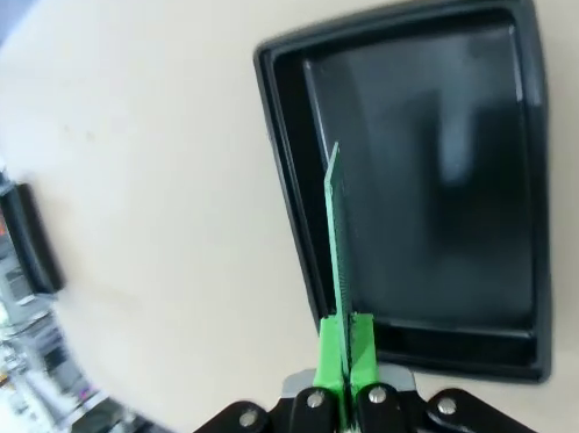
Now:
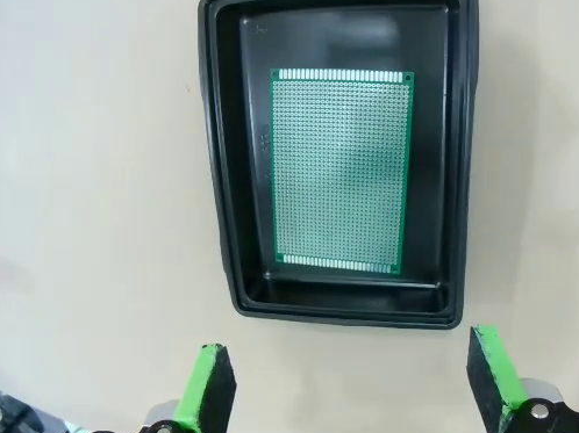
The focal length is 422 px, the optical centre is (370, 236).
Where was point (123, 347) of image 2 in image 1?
[229, 377]
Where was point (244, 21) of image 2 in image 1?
[307, 65]
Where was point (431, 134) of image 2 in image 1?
[514, 170]
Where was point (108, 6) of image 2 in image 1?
[182, 59]
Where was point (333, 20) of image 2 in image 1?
[395, 54]
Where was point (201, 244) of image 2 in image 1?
[294, 286]
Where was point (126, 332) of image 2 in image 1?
[230, 364]
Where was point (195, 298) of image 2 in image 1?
[292, 337]
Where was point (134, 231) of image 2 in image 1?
[231, 272]
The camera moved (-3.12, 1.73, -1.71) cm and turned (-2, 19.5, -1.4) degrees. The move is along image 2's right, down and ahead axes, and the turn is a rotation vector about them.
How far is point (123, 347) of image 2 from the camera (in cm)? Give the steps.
In image 1: (229, 377)
Lens distortion: too large to triangulate
Depth ≈ 32.1 cm
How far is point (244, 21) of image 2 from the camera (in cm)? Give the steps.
In image 1: (307, 65)
Lens distortion: too large to triangulate
Depth ≈ 20.7 cm
